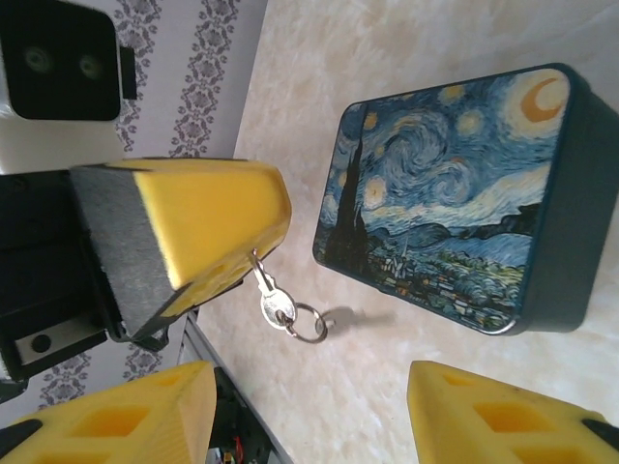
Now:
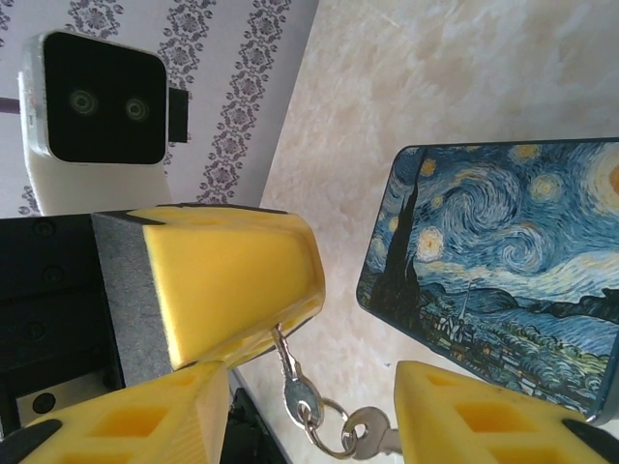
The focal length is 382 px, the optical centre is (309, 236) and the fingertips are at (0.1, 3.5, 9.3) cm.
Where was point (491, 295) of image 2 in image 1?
[428, 229]
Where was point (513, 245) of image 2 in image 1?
[444, 180]
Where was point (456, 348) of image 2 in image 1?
[401, 284]
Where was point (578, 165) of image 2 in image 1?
[496, 98]
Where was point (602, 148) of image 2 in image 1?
[514, 79]
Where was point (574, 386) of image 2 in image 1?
[498, 298]
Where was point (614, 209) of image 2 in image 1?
[525, 133]
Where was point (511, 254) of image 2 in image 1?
[443, 189]
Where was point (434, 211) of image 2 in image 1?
[377, 160]
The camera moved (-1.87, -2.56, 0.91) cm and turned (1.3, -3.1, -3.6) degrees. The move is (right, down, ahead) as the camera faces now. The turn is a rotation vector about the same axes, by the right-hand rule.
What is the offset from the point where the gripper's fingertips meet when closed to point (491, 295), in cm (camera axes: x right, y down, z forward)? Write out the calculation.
In image 1: (428, 229)
Lens distortion: small
With the camera's turn undone = (428, 229) rotated by (-1.3, 3.1, 3.6) degrees = (451, 246)
Disparity in y = 246 - 295 = -49 px
Pixels from centre = 246 - 236 = 10 px
Depth = (focal length * move down - pixels from centre * move ahead) / disparity = (382 * (-2.56) - 10 * 0.91) / (-49) = (-977.92 - 9.1) / (-49) = -987.02 / (-49) = 20.1 cm
Right of the camera = (x - centre x) * depth / focal length = (491 - 309) * 20.1 / 382 = 9.6 cm
Down from the camera = (y - centre y) * depth / focal length = (295 - 236) * 20.1 / 382 = 3.1 cm
Offset = (right, down, depth) - fingertips = (9.6, 3.1, 20.1) - (0.1, 3.5, 9.3) = (9.5, -0.4, 10.8) cm
Between the fingers? no
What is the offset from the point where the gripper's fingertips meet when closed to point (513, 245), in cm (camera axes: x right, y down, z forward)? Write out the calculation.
In image 1: (444, 180)
Lens distortion: small
With the camera's turn undone = (444, 180) rotated by (-1.3, 3.1, 3.6) degrees = (470, 197)
Disparity in y = 197 - 245 = -48 px
Pixels from centre = 197 - 236 = -39 px
Depth = (focal length * move down - pixels from centre * move ahead) / disparity = (382 * (-2.56) - (-39) * 0.91) / (-48) = (-977.92 - (-35.49)) / (-48) = -942.43 / (-48) = 19.6 cm
Right of the camera = (x - centre x) * depth / focal length = (513 - 309) * 19.6 / 382 = 10.5 cm
Down from the camera = (y - centre y) * depth / focal length = (245 - 236) * 19.6 / 382 = 0.5 cm
Offset = (right, down, depth) - fingertips = (10.5, 0.5, 19.6) - (0.1, 3.5, 9.3) = (10.4, -3.0, 10.3) cm
Between the fingers? no
